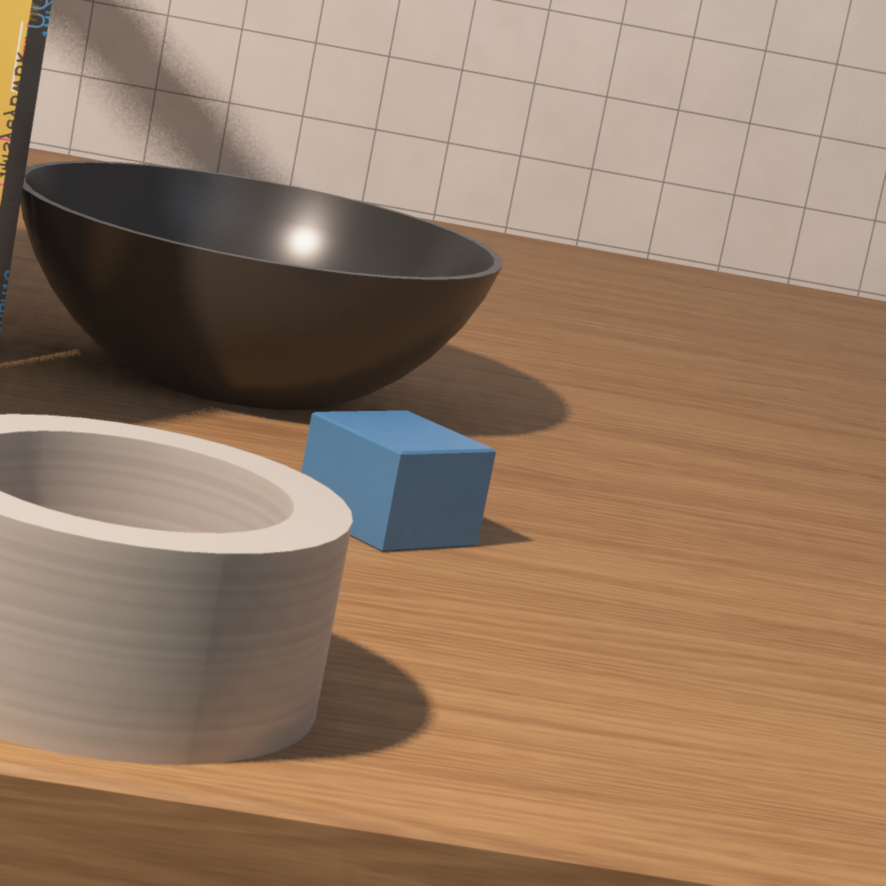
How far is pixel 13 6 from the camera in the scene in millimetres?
768

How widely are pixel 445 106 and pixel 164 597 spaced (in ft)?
2.73

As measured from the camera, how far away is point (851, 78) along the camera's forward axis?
1393 mm

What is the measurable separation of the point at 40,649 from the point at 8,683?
11mm

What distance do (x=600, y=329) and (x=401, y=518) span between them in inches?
16.51

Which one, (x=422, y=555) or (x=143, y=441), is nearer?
(x=143, y=441)

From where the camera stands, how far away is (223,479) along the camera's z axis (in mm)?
658

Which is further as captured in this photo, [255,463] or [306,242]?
[306,242]

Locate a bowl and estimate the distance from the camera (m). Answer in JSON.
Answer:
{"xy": [246, 302], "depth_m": 0.875}

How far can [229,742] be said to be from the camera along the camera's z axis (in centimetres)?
59.8

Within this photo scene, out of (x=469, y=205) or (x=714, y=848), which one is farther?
(x=469, y=205)

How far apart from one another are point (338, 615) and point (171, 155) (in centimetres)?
69.8

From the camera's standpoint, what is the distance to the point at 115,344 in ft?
3.00

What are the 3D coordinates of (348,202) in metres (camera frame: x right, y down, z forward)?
(-0.035, -0.089, 1.024)

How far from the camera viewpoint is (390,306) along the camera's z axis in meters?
0.89

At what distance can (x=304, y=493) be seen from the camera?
2.110 feet

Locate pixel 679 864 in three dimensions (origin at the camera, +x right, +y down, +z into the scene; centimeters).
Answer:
(5.1, 9.0, 59.2)

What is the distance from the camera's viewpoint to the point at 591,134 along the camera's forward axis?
139.2cm
